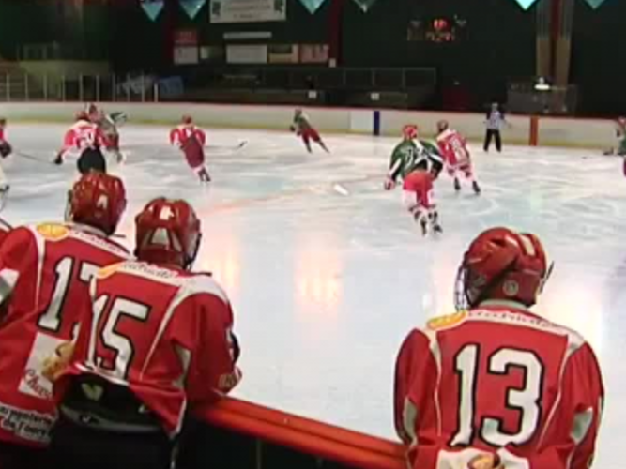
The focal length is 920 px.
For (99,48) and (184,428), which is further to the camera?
(99,48)

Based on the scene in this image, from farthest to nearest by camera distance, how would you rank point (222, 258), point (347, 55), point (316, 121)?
1. point (347, 55)
2. point (316, 121)
3. point (222, 258)

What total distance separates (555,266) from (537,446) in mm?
5240

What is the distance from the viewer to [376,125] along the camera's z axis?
69.3ft

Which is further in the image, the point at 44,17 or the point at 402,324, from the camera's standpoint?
the point at 44,17

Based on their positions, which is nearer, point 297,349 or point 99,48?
point 297,349

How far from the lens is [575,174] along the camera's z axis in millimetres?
13029

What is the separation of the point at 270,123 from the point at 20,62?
11479mm

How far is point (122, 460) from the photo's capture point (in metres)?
1.91

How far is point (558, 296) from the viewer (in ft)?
18.9

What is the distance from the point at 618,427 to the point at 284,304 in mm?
2345

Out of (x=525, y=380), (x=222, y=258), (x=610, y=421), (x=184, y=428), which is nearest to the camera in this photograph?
(x=525, y=380)

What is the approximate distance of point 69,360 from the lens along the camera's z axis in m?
1.94

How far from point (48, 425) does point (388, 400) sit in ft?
6.21

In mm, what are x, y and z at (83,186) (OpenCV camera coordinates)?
(-534, -113, 2167)

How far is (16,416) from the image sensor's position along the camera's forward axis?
2.15 m

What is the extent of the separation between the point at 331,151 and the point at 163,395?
579 inches

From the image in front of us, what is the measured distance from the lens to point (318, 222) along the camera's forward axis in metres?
8.55

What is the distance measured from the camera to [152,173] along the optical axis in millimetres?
12557

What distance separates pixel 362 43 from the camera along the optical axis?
26.0 metres

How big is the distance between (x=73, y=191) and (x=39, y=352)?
14.8 inches

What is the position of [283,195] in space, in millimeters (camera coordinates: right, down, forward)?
(-325, -438, 10369)

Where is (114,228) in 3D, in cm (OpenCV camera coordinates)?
(-46, -1, 217)
